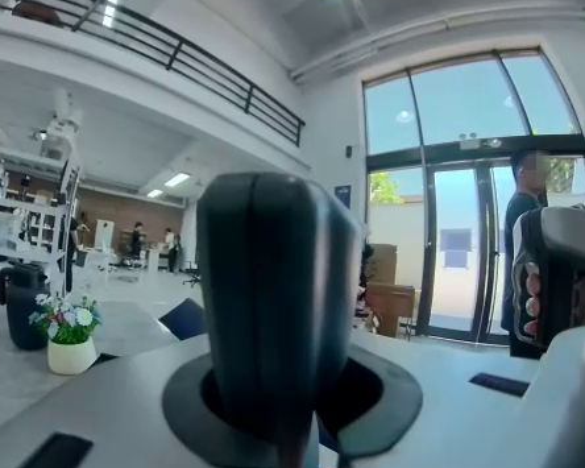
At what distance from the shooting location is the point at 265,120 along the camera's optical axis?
10.810 feet

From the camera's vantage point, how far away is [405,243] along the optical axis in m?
2.925

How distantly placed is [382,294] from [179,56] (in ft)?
14.140

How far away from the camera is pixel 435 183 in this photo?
271.3 cm

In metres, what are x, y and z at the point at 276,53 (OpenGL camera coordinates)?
(-0.300, 3.848, -3.320)

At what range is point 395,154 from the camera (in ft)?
9.956

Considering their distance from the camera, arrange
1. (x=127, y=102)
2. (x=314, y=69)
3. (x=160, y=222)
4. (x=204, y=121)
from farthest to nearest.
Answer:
(x=160, y=222) → (x=314, y=69) → (x=204, y=121) → (x=127, y=102)

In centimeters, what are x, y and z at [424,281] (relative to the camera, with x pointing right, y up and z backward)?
(195.2, -71.4, -265.7)

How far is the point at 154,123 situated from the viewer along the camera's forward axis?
2300 millimetres

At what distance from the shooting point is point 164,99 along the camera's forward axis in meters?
1.742

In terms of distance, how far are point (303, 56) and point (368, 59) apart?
1622 millimetres

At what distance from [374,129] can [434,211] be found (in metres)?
1.844

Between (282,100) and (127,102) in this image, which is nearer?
(127,102)

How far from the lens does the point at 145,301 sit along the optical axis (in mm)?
3417

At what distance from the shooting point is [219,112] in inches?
88.90

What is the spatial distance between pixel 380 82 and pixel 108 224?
848.1 cm

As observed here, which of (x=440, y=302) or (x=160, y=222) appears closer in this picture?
(x=440, y=302)

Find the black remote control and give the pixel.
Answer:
(276, 278)
